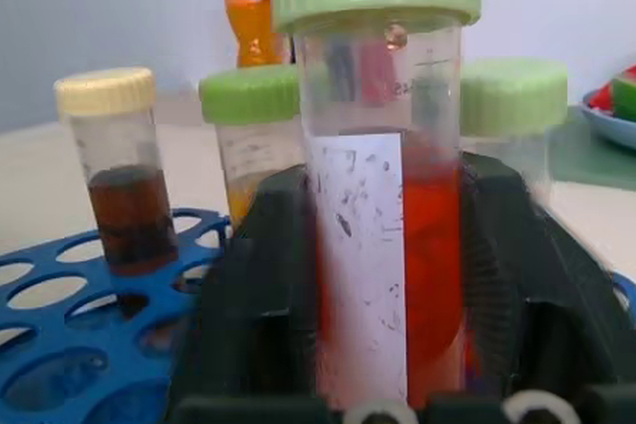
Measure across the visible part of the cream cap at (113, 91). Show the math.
Physical size ≈ 3.3 cm
Endpoints: (57, 98), (155, 86)
Size in pixels = sqrt((155 - 57)^2 + (98 - 86)^2) = 99 px
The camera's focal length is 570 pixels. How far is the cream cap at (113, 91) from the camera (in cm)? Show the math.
Distance = focal length * physical size / size in pixels = 570 * 3.3 / 99 = 19.0 cm
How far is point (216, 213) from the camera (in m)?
0.26
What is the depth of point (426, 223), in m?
0.08
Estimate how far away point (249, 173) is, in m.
0.16
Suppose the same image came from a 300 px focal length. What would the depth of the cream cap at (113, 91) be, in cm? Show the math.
Distance = focal length * physical size / size in pixels = 300 * 3.3 / 99 = 10.0 cm
